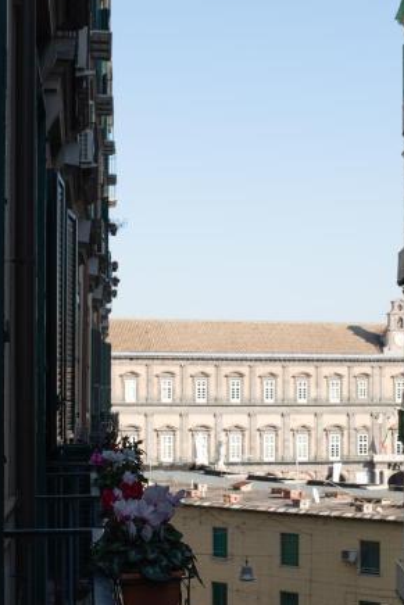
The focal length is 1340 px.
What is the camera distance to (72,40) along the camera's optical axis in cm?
1349

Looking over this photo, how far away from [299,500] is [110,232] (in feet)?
35.8

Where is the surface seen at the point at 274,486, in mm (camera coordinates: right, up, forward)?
(2579, -6590, 47637)

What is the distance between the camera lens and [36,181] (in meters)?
8.99

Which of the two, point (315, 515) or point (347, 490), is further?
point (347, 490)

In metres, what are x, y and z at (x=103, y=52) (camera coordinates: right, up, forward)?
(-1.60, 4.08, 22.13)

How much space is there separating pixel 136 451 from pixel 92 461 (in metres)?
3.01

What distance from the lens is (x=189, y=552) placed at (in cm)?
770

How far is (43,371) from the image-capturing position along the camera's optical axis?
10190 mm

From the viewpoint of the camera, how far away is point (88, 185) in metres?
22.4

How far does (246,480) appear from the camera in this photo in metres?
51.2

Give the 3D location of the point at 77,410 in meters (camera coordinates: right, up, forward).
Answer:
(-1.87, -1.62, 20.20)

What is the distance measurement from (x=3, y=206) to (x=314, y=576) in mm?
34606

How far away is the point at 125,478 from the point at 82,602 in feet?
6.08

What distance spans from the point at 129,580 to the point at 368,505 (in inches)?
1320

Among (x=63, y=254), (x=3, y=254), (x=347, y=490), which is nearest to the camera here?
(x=3, y=254)

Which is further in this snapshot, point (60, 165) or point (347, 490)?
point (347, 490)

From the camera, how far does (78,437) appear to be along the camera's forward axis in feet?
63.4

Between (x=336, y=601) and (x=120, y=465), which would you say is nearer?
(x=120, y=465)

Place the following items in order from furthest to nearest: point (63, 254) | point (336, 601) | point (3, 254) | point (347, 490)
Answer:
1. point (347, 490)
2. point (336, 601)
3. point (63, 254)
4. point (3, 254)

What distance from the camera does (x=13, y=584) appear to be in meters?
7.94

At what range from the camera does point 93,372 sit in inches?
1118

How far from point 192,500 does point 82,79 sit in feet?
94.3
